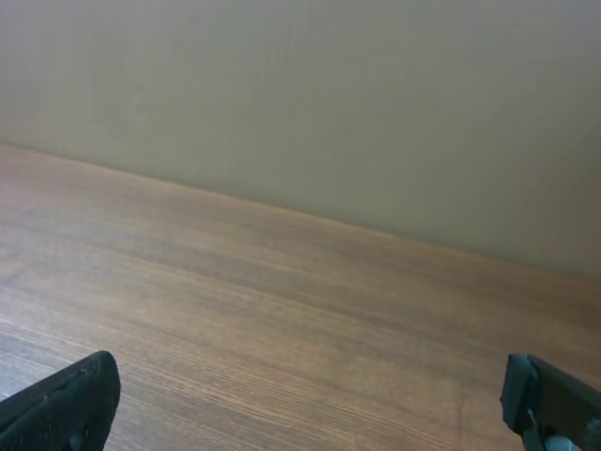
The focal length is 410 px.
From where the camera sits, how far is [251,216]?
2.037 feet

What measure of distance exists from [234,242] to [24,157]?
461 mm

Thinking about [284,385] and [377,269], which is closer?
[284,385]

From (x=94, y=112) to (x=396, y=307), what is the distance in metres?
0.599

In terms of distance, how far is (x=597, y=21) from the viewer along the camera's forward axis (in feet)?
1.524

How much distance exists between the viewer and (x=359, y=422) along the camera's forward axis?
12.12 inches

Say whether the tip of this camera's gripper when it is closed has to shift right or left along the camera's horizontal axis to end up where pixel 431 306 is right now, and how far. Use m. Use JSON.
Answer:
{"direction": "right", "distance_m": 0.147}

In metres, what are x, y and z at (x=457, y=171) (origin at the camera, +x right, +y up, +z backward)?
(0.229, 0.079, -0.579)

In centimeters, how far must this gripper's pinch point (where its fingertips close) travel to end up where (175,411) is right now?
24.8

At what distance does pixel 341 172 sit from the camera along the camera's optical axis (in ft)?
2.062

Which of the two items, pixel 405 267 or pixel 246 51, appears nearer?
pixel 405 267

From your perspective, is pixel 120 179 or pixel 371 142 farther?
pixel 120 179

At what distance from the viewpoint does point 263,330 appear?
15.43 inches

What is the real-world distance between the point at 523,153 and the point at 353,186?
0.802 feet

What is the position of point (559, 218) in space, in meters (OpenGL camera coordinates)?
(0.373, 0.010, -0.566)

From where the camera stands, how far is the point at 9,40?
69.6cm

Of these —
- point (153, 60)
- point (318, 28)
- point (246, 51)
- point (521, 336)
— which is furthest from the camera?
point (153, 60)

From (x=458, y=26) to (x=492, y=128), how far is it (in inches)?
5.52

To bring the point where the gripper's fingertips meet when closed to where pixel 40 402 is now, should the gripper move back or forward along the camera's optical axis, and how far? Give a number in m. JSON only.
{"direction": "back", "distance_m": 0.025}

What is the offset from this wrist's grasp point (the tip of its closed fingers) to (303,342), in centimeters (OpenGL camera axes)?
(-0.1, -7.5, -28.7)

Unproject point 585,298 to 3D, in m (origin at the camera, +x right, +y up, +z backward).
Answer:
(0.377, -0.097, -0.517)

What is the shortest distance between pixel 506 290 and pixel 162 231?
1.499 ft

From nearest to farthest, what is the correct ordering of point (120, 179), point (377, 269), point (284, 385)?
point (284, 385) → point (377, 269) → point (120, 179)

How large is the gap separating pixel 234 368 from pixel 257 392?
32mm

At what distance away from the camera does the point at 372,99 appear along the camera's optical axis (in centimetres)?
57.3

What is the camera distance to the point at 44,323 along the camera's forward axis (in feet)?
1.198

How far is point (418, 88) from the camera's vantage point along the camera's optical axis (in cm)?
55.0
